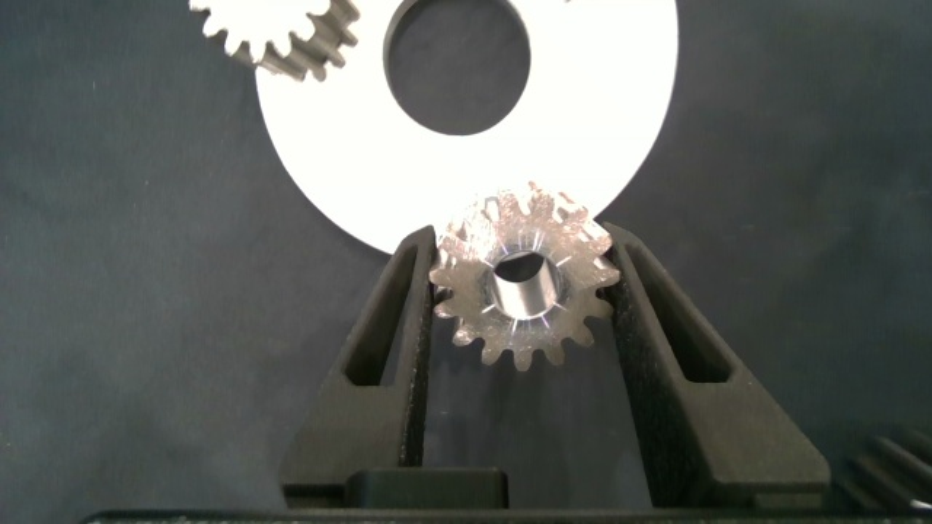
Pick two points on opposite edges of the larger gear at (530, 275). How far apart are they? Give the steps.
Actual size ~ 3.8 cm
Edges: (457, 323), (602, 228)
Apparent size = sqrt((602 - 457)**2 + (323 - 228)**2) = 173 px
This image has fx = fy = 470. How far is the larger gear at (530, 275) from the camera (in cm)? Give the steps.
Distance = focal length * actual size / apparent size = 470 * 3.8 / 173 = 10.3 cm
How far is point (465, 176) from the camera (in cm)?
16.2
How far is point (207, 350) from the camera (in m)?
0.185
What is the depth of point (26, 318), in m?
0.190
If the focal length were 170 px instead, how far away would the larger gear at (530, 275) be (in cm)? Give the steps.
Distance = focal length * actual size / apparent size = 170 * 3.8 / 173 = 3.7 cm
